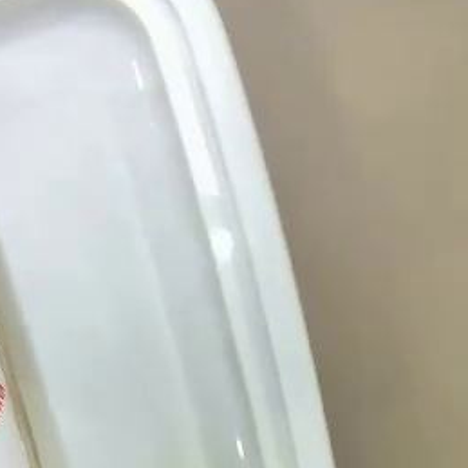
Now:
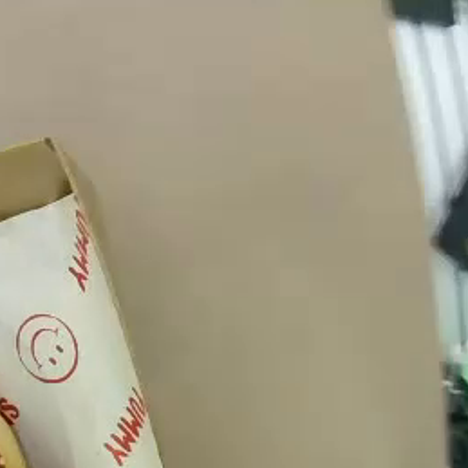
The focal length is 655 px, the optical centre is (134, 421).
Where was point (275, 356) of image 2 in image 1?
out of view
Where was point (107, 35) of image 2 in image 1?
out of view
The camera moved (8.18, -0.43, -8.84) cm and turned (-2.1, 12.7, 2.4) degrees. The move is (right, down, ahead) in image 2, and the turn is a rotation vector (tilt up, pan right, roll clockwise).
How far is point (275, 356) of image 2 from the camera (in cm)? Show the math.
In image 1: out of view, so can't triangulate
Depth ≈ 31.8 cm
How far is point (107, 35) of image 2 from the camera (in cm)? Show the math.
In image 1: out of view, so can't triangulate
Depth ≈ 25.1 cm
